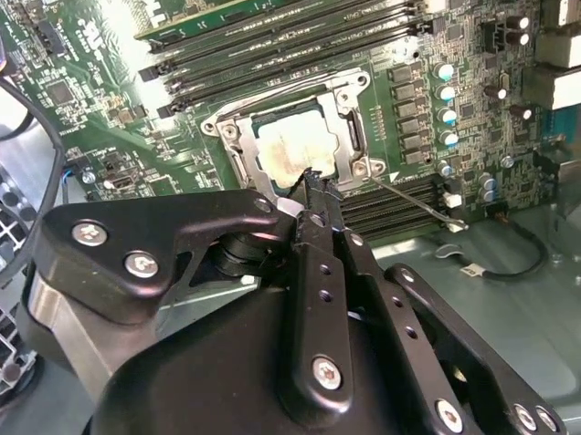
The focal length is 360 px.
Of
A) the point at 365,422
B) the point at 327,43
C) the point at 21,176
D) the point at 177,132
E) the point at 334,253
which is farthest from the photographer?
the point at 21,176

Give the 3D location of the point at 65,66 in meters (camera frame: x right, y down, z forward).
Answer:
(-0.125, -0.084, 0.198)

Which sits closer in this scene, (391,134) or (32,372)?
(391,134)

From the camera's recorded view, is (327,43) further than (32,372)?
No

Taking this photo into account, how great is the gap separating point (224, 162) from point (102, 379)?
180 mm

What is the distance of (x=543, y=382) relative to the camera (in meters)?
0.16

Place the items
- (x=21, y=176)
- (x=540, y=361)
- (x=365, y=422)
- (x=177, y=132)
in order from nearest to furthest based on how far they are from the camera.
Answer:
(x=365, y=422) → (x=540, y=361) → (x=177, y=132) → (x=21, y=176)

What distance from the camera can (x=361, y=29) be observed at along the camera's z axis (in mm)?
191

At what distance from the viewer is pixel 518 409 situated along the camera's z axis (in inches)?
3.11

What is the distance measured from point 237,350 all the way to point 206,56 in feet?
0.57

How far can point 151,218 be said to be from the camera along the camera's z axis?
0.272ft

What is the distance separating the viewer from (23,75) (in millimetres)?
200

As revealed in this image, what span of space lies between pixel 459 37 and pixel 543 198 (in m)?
0.13

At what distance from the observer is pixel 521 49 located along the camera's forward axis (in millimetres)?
200

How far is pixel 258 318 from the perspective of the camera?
76 mm

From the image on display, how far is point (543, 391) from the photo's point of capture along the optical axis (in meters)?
0.16

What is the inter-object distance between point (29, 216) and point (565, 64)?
346 millimetres

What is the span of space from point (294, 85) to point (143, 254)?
16.0 centimetres

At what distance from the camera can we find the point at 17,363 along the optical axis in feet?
0.75

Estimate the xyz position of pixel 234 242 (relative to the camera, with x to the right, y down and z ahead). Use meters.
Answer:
(-0.016, 0.007, 0.106)

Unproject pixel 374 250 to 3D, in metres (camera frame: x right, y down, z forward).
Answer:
(0.061, 0.024, 0.266)
